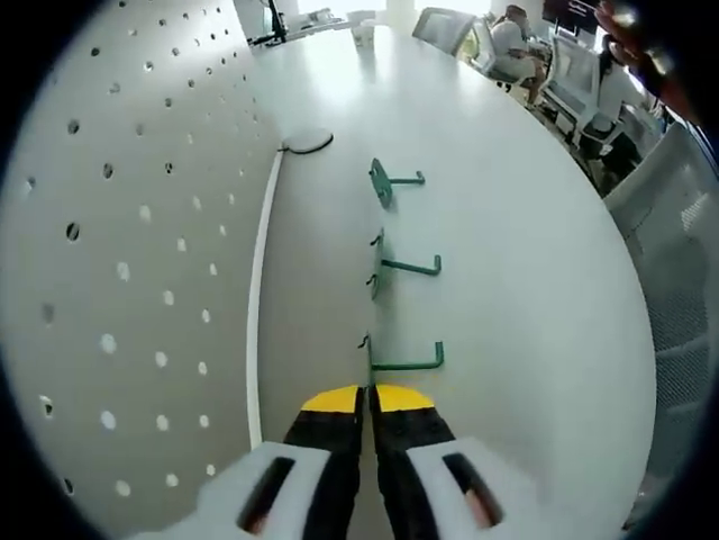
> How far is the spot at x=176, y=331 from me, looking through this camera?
0.076 metres
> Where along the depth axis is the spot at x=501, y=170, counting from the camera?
0.180 metres
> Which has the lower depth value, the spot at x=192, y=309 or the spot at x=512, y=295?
the spot at x=192, y=309
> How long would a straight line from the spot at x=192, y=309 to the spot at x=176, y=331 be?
0.015 metres
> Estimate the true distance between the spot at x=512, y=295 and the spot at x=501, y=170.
0.125 metres
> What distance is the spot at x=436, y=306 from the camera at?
0.137 metres
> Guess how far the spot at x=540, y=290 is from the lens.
0.131 metres
